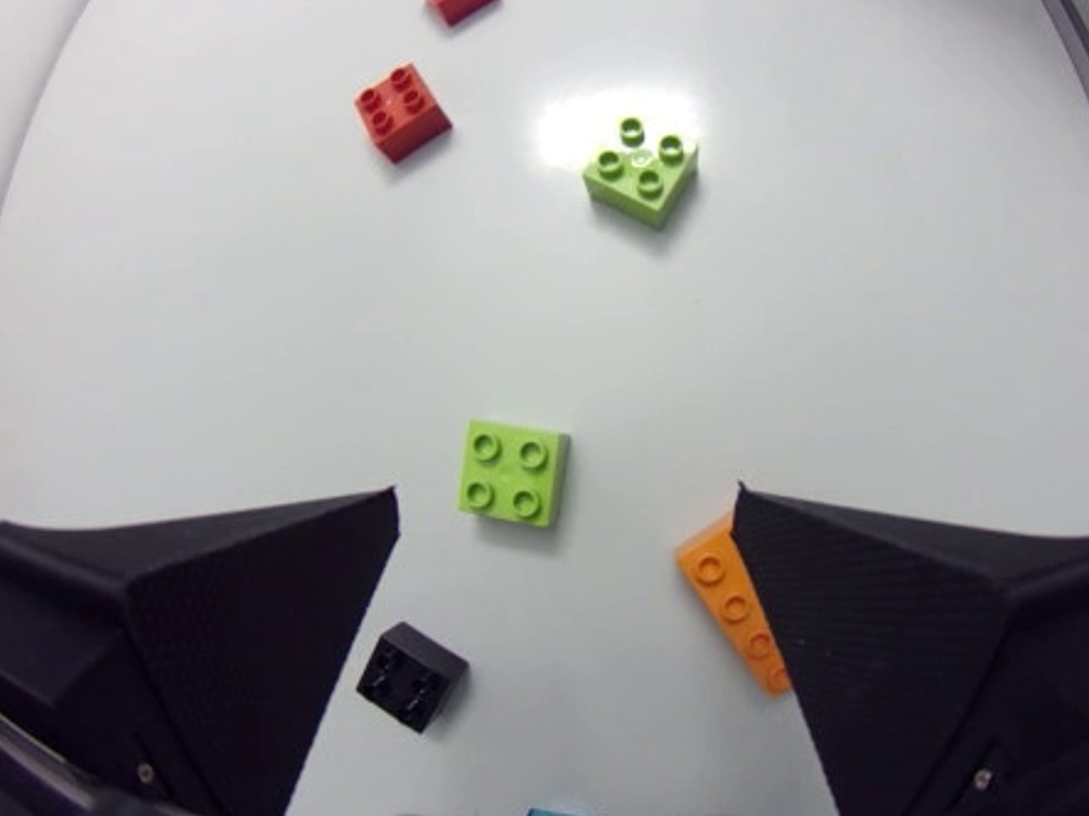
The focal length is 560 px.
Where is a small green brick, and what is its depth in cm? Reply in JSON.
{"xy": [515, 473], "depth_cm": 17.9}
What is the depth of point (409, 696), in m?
0.174
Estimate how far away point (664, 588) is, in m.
0.183
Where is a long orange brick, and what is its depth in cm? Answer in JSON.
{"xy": [736, 603], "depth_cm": 15.9}
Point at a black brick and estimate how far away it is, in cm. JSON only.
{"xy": [406, 679], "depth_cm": 17.5}
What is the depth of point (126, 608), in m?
0.037
